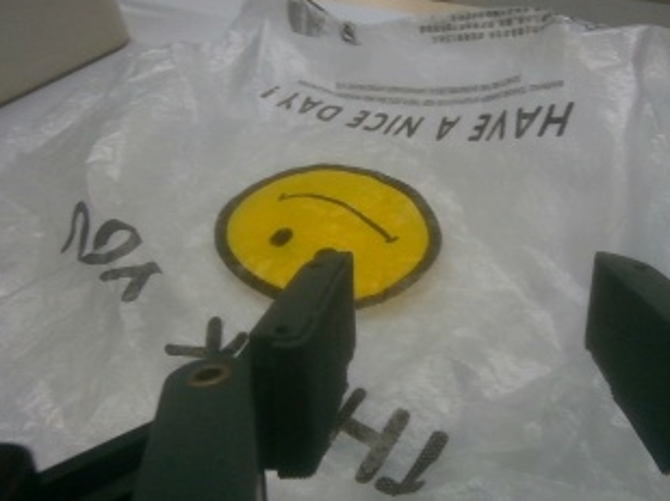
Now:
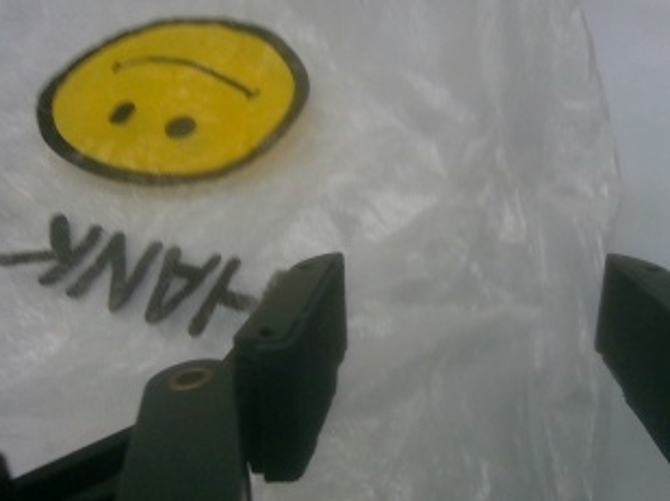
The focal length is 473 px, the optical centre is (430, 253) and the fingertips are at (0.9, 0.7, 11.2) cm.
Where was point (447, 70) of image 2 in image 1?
[567, 251]
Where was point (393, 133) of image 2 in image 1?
[513, 299]
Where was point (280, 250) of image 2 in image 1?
[404, 390]
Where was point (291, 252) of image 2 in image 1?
[414, 394]
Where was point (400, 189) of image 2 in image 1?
[517, 353]
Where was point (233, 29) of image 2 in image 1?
[381, 181]
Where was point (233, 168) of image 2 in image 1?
[367, 302]
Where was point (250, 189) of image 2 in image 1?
[381, 326]
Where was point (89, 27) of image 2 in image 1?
[268, 163]
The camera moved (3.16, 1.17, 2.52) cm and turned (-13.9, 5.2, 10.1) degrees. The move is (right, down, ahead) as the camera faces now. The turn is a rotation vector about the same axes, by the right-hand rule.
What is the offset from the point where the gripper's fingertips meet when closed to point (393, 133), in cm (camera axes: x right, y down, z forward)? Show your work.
In image 1: (513, 299)
Lens distortion: small
With the camera's turn undone = (513, 299) rotated by (13.9, -5.2, -10.1) degrees = (466, 173)
Disparity in x = 466 - 393 = 73 px
Pixels from centre = 466 - 430 = 36 px
Depth = (focal length · move right - pixels from centre · move ahead) / disparity = (473 · 3.16 - 36 · 2.52) / 73 = (1494.68 - 90.72) / 73 = 1403.96 / 73 = 19.2 cm
Right of the camera = (x - centre x) · depth / focal length = (393 - 430) · 19.2 / 473 = -1.5 cm
Down from the camera = (y - centre y) · depth / focal length = (133 - 253) · 19.2 / 473 = -4.9 cm
Offset = (right, down, depth) - fingertips = (-1.5, -4.9, 19.2) - (0.9, 0.7, 11.2) = (-2.4, -5.6, 8.0) cm
Is that point where the fingertips would close? no
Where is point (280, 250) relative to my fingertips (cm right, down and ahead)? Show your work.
In image 1: (404, 390)
Lens distortion: small
With the camera's turn undone = (404, 390) rotated by (13.9, -5.2, -10.1) degrees = (376, 279)
Disparity in x = 376 - 280 = 96 px
Pixels from centre = 376 - 430 = -54 px
Depth = (focal length · move right - pixels from centre · move ahead) / disparity = (473 · 3.16 - (-54) · 2.52) / 96 = (1494.68 - (-136.08)) / 96 = 1630.76 / 96 = 17.0 cm
Right of the camera = (x - centre x) · depth / focal length = (280 - 430) · 17.0 / 473 = -5.4 cm
Down from the camera = (y - centre y) · depth / focal length = (250 - 253) · 17.0 / 473 = -0.1 cm
Offset = (right, down, depth) - fingertips = (-5.4, -0.1, 17.0) - (0.9, 0.7, 11.2) = (-6.3, -0.8, 5.8) cm
Is that point where the fingertips would close? no
